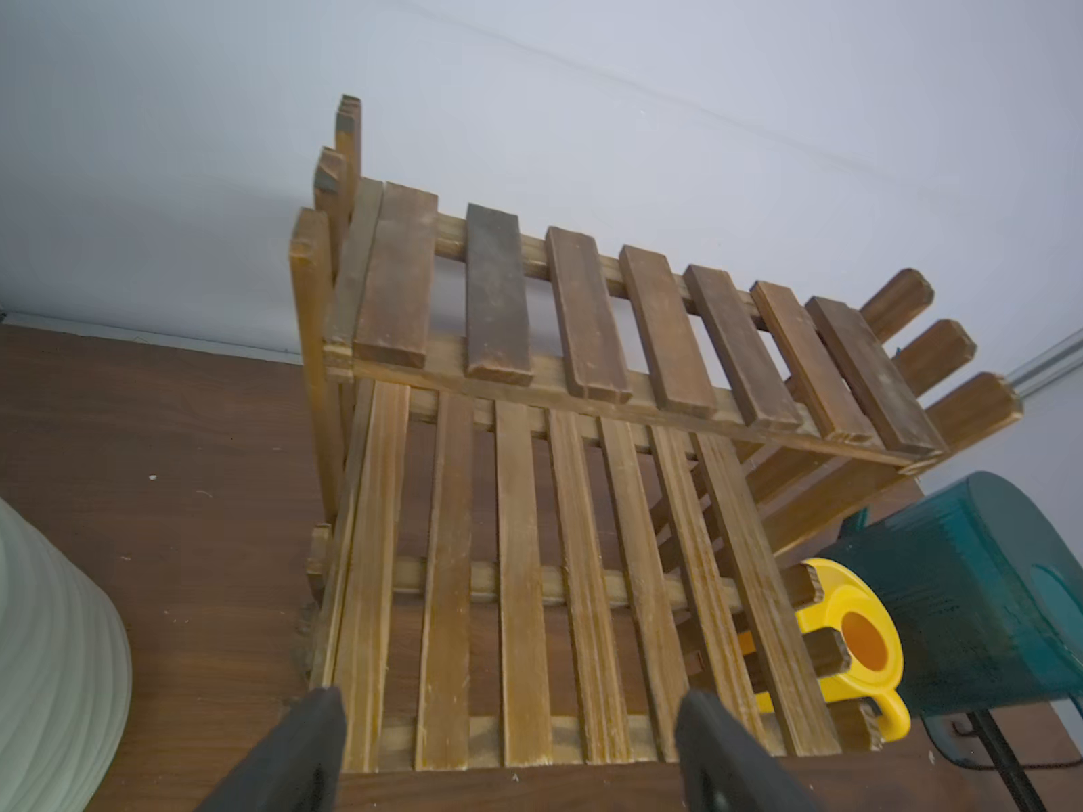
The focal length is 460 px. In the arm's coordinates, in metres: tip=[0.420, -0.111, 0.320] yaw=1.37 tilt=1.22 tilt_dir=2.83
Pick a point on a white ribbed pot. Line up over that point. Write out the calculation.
White ribbed pot: pixel (11, 742)
Spot straight below the gripper: below the image
Offset right in the image: about -0.158 m
Offset up in the image: about 0.012 m
Image right, in the arm's axes = (cos(yaw), sin(yaw)) = (cos(1.37), sin(1.37)) = (0.199, 0.980)
Image up, in the arm's axes = (-sin(yaw), cos(yaw)) = (-0.980, 0.199)
Move = offset right * image right + offset up * image up = -0.158 * (0.199, 0.980) + 0.012 * (-0.980, 0.199) = (-0.043, -0.152) m
Goal = tip + move = (0.420, -0.111) + (-0.043, -0.152) = (0.377, -0.263) m
Length of the move = sqrt((-0.043)^2 + (-0.152)^2) = 0.158 m
Lined up before the move (within 0.02 m)? 0.158 >= 0.02, so no
